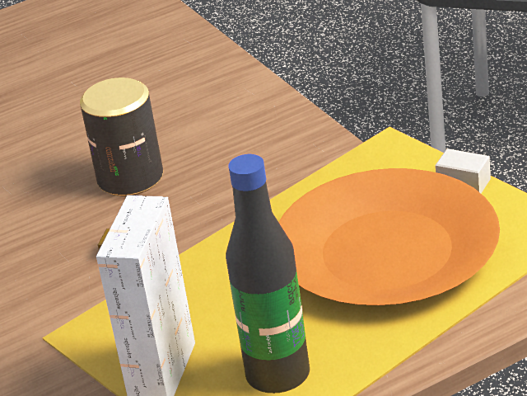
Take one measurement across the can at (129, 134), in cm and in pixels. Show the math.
Physical size ≈ 7.1 cm
Endpoints: (89, 143), (155, 130)
Size in pixels = √((155 − 89)² + (143 − 130)²) = 67 px
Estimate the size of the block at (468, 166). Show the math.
Physical size ≈ 5.4 cm
Endpoints: (443, 155), (490, 177)
Size in pixels = √((490 − 443)² + (177 − 155)²) = 52 px
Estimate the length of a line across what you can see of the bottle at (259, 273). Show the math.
Physical size ≈ 5.9 cm
Endpoints: (229, 278), (296, 268)
Size in pixels = √((296 − 229)² + (278 − 268)²) = 68 px
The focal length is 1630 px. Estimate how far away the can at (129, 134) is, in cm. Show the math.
Depth = focal length × physical size / size in pixels = 1630 × 7.1 / 67 = 172.7 cm
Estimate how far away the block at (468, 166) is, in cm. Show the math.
Depth = focal length × physical size / size in pixels = 1630 × 5.4 / 52 = 169.3 cm
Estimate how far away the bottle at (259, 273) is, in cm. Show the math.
Depth = focal length × physical size / size in pixels = 1630 × 5.9 / 68 = 141.4 cm
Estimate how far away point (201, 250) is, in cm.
166.3
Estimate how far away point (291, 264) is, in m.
1.409
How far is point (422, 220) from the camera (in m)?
1.652
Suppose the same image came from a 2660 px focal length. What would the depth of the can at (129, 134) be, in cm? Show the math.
Depth = focal length × physical size / size in pixels = 2660 × 7.1 / 67 = 281.9 cm
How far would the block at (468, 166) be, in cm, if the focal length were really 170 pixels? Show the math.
Depth = focal length × physical size / size in pixels = 170 × 5.4 / 52 = 17.7 cm
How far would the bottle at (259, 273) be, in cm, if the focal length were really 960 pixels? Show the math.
Depth = focal length × physical size / size in pixels = 960 × 5.9 / 68 = 83.3 cm
